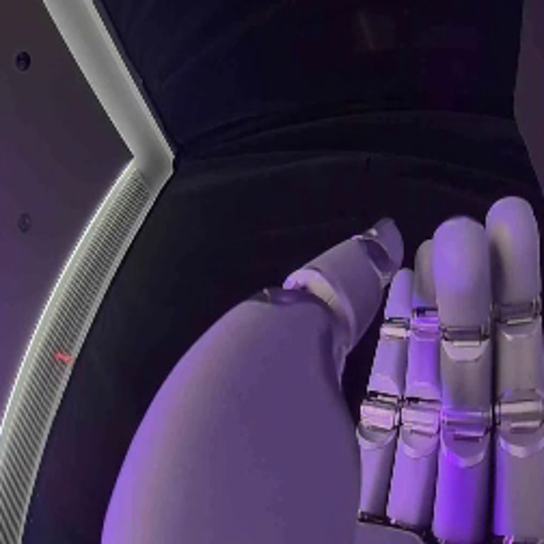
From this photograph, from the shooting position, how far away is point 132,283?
1253mm

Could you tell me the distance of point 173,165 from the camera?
1.673 meters

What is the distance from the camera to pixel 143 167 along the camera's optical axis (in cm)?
154.9

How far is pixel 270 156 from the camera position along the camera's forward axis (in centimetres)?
122.5

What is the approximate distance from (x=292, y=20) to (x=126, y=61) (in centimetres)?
95.1

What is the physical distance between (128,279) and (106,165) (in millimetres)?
524

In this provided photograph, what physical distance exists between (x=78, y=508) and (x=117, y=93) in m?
1.557

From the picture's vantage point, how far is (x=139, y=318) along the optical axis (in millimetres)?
1106

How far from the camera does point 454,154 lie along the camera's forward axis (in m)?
0.816

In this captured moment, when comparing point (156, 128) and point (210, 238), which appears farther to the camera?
point (156, 128)

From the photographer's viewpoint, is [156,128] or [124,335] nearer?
[124,335]

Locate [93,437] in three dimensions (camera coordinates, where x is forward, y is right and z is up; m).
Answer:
(0.935, -0.693, -0.448)

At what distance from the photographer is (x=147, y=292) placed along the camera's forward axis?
3.793ft

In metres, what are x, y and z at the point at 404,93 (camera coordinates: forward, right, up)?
(0.977, 0.463, 0.558)

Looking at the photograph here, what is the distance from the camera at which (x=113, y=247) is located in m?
1.399

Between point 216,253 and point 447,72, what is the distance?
96.2 centimetres

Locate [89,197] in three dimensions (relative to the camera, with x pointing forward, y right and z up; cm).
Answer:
(134.1, -90.5, 32.6)

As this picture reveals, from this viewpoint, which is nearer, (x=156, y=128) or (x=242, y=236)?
(x=242, y=236)

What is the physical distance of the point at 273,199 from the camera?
1.065 metres

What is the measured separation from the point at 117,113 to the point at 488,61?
167.3 centimetres

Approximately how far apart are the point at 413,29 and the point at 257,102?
0.700m
